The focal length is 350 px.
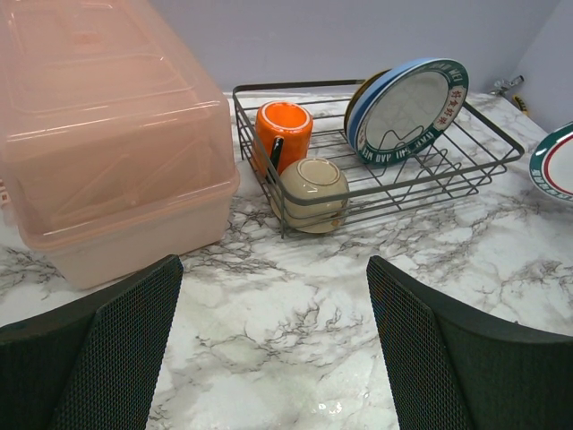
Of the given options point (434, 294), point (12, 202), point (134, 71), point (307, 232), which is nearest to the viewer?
point (434, 294)

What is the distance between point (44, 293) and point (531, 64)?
1107mm

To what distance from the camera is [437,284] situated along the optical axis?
48.2 centimetres

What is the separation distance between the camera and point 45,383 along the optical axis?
68 millimetres

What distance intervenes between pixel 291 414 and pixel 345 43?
68.4 cm

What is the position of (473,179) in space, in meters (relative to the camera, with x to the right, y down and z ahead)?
(0.345, -0.074, 0.652)

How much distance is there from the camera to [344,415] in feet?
1.17

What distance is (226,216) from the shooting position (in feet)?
1.41

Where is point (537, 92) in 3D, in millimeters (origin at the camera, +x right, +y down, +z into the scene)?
(620, -315, 863)

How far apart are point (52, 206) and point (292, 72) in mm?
575

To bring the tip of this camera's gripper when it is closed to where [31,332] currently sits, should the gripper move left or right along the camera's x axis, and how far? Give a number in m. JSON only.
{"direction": "left", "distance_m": 0.047}

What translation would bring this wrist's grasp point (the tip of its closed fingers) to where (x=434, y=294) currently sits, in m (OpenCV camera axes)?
(0.048, 0.003, -0.048)

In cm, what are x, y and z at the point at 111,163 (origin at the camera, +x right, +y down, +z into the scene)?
(-15.4, -4.8, 30.2)

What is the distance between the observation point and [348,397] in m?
0.37

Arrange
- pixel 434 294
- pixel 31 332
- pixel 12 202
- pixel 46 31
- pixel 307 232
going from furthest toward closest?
1. pixel 307 232
2. pixel 46 31
3. pixel 12 202
4. pixel 434 294
5. pixel 31 332

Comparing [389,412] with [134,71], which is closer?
[134,71]

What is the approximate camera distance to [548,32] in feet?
2.69

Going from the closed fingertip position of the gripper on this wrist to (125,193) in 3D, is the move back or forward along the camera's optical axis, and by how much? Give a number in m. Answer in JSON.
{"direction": "forward", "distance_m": 0.177}

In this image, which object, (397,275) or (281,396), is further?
(281,396)

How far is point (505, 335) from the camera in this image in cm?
6.7

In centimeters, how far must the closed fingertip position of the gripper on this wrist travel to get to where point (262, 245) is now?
33.3

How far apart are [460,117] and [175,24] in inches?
25.16

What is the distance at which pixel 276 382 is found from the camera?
366mm

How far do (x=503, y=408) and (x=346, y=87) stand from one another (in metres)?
0.82

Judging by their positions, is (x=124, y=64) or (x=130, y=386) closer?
(x=130, y=386)

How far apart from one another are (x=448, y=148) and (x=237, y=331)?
0.57 m

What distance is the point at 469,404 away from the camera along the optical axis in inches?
2.70
